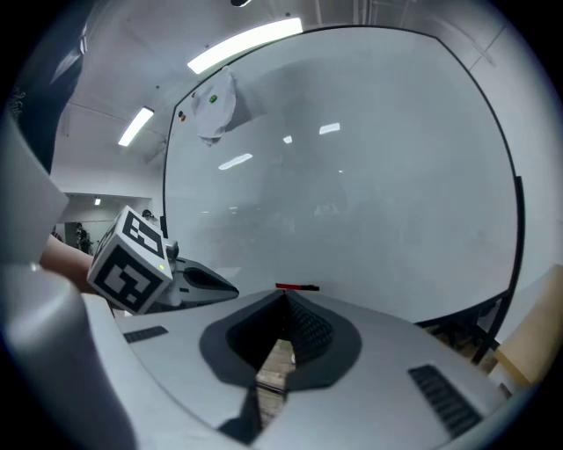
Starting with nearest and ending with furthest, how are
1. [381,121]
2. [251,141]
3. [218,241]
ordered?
[381,121]
[251,141]
[218,241]

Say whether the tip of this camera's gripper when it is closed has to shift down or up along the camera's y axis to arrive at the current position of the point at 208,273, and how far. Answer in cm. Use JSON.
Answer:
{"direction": "down", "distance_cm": 2.6}

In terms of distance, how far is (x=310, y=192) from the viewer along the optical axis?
24.0cm

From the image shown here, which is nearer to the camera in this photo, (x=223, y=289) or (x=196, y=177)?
(x=223, y=289)

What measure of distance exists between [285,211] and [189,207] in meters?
0.33

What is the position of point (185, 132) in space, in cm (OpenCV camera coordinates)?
(-38.2, -36.0, 37.5)

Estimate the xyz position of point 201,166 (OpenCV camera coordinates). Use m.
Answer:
(-0.248, -0.178, 0.341)

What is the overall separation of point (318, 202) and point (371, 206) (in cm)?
9.5

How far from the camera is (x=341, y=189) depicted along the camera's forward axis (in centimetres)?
22.0

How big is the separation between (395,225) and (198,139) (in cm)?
57.5

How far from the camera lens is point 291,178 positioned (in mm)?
251

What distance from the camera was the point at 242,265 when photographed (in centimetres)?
30.9

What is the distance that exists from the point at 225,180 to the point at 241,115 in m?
0.18

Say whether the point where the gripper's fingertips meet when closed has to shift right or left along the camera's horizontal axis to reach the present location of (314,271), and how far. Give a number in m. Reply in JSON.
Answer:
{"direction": "right", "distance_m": 0.066}

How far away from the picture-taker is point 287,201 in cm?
25.8

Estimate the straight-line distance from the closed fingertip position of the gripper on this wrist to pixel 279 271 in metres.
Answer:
0.17

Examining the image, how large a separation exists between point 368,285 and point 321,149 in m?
0.27

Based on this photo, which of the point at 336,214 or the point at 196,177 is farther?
the point at 196,177

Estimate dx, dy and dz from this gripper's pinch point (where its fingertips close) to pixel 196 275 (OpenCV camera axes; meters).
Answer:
(-0.133, 0.027, 0.075)

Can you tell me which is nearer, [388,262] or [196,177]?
[388,262]

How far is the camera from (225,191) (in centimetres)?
31.2

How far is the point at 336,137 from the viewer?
0.21 m

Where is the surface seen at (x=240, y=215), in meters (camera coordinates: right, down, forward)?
(-0.103, -0.023, 0.300)

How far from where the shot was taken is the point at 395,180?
184 mm

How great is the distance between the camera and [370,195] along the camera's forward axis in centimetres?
20.2

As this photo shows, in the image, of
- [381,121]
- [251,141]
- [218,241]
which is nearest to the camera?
[381,121]

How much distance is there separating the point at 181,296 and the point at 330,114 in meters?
0.38
